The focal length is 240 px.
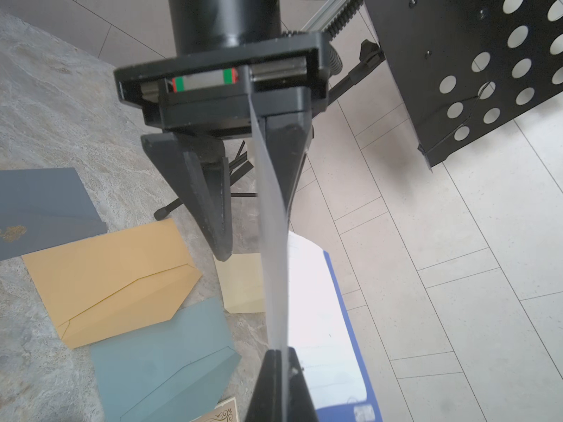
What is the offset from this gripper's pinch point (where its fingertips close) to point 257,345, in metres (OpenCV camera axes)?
(-0.051, 0.220, 0.411)

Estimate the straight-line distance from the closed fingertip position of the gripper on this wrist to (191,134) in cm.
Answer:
11.2

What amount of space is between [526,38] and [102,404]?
72.6cm

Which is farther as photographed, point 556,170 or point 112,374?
point 556,170

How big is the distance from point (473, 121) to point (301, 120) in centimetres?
44.3

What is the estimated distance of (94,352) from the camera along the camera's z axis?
298 mm

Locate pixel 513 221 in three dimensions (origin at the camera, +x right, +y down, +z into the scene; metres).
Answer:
(0.421, 0.018, 0.434)

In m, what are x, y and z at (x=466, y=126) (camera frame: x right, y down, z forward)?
(0.311, -0.131, 0.410)

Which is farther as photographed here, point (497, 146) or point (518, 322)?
point (497, 146)

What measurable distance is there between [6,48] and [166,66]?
0.515 m

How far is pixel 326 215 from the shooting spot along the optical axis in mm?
650

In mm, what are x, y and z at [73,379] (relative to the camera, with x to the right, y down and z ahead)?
(-253, 191, 272)

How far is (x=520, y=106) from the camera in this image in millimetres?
395

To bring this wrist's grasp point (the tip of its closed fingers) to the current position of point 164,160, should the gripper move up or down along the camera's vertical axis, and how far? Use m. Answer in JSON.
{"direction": "up", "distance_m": 0.080}

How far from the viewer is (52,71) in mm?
428

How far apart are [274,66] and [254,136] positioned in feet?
0.093

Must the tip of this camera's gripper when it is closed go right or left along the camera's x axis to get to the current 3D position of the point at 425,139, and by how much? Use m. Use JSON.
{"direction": "right", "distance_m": 0.248}

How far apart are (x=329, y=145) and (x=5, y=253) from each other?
2.090 ft

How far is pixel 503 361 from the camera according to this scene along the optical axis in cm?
42.5

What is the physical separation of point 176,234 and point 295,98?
1.424 feet

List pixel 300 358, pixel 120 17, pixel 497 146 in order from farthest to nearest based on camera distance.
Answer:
pixel 120 17 > pixel 497 146 > pixel 300 358

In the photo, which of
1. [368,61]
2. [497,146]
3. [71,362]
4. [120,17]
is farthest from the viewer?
[120,17]

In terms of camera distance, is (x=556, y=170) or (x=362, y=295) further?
(x=362, y=295)

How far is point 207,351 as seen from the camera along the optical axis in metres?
0.412

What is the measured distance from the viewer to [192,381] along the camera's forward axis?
0.372 metres

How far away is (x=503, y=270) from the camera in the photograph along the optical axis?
43.3 centimetres

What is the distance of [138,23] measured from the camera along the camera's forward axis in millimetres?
545
